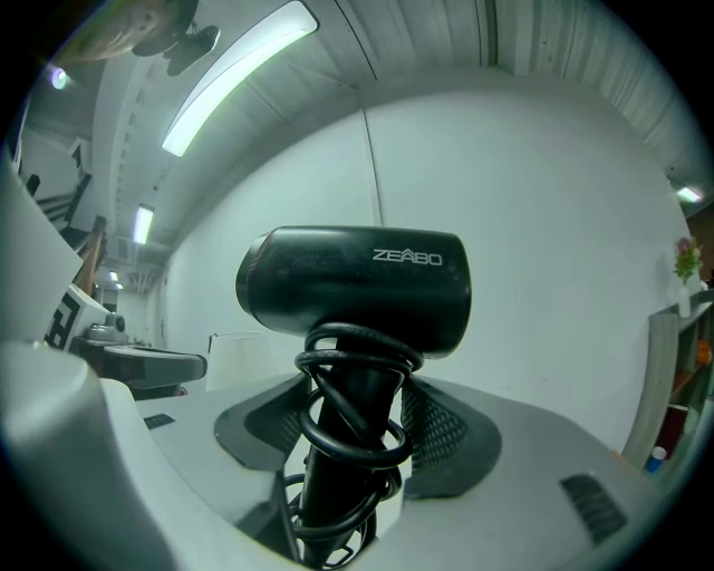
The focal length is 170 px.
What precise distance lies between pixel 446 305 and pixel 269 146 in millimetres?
1552

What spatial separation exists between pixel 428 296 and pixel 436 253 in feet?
0.075

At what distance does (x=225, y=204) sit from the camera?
42.33 inches

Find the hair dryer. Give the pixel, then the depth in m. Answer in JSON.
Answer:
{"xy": [355, 293], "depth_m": 0.079}

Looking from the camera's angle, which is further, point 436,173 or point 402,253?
point 436,173

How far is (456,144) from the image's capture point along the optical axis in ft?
1.469

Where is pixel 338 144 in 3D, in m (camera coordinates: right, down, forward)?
(-0.089, -0.682, 0.663)

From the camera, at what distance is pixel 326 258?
8.6cm

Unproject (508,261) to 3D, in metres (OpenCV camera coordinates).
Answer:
(0.402, -0.068, 0.359)

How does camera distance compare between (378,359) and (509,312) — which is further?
(509,312)

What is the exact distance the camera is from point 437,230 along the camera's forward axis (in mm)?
446

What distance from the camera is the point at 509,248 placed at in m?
0.361

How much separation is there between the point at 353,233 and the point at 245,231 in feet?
3.389

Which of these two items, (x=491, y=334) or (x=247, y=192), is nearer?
(x=491, y=334)

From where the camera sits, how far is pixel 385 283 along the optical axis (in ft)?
0.253

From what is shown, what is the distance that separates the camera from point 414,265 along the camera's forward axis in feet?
0.254

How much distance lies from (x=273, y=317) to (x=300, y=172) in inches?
35.61

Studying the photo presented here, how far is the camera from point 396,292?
0.249ft
